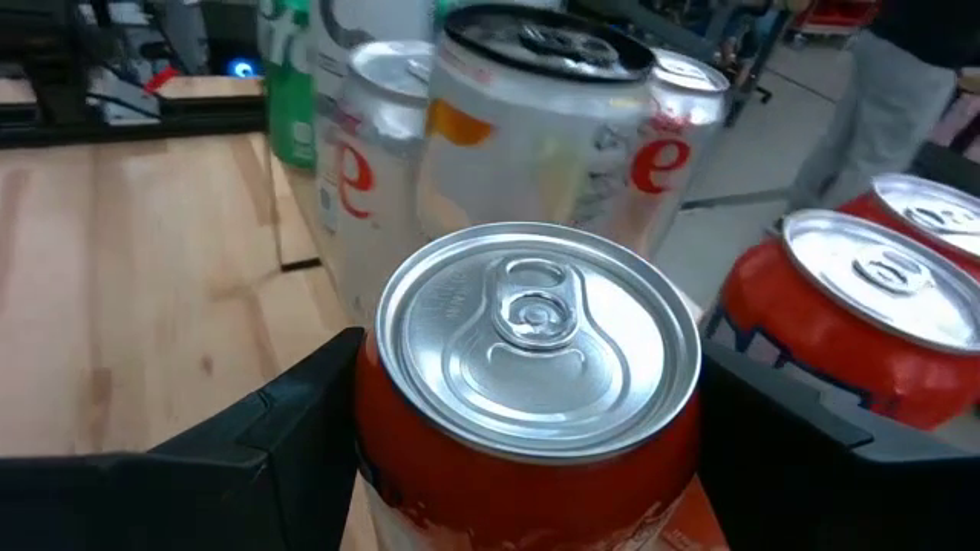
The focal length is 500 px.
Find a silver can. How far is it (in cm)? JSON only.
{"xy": [539, 89], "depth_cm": 10.5}
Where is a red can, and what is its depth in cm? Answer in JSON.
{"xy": [910, 204], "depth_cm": 17.5}
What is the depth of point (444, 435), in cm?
6.8
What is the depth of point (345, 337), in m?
0.099
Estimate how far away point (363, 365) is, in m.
0.089
